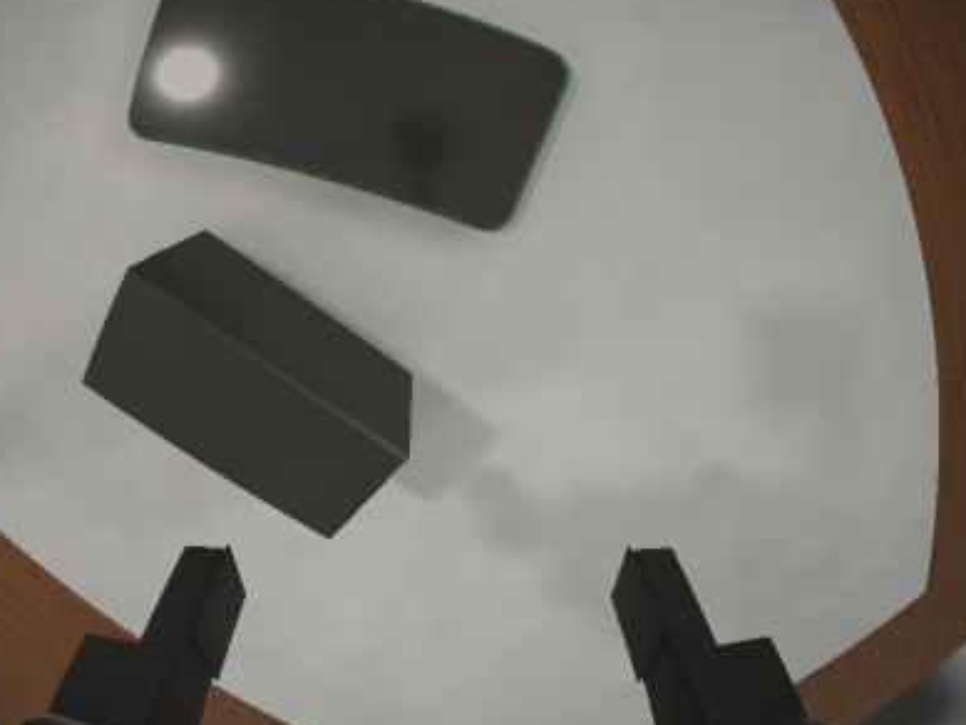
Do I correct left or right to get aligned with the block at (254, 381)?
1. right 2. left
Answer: 2
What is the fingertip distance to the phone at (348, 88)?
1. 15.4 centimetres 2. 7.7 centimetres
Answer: 1
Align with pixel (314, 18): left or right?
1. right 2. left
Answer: 2
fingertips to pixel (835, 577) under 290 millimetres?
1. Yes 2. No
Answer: 2
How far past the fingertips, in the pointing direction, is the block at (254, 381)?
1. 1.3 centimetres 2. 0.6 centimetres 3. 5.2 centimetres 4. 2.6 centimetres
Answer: 3
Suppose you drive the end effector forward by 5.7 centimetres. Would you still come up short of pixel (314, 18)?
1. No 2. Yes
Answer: 2
